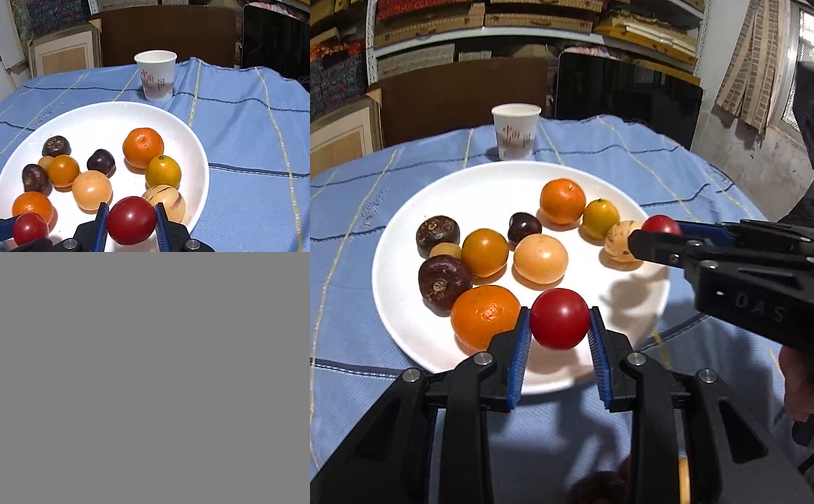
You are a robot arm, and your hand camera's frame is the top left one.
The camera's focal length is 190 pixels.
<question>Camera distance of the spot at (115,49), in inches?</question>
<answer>45.6 in</answer>
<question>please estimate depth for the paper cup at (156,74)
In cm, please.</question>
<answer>31.5 cm</answer>
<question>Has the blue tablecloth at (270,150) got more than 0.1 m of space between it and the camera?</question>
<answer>yep</answer>
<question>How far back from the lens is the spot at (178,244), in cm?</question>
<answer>7.4 cm</answer>
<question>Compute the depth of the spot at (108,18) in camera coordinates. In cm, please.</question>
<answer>106.7 cm</answer>
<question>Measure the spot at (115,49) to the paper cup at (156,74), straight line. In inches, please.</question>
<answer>38.4 in</answer>
